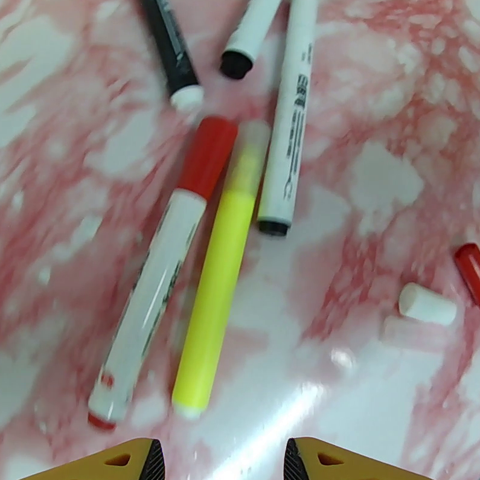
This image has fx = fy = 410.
Going 0.2 meters along the direction the fingers point: short of the red-capped pen at (148, 293) still? Answer in JSON. -> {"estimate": false}
Side offset from my fingertips to the yellow pen at (215, 281) (m)? Answer in JSON. Positive means right. -> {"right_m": 0.006}
left/right distance from the fingertips to the loose red cap
Measure in m. Answer in JSON. Use signs: + is right. -> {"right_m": 0.153}
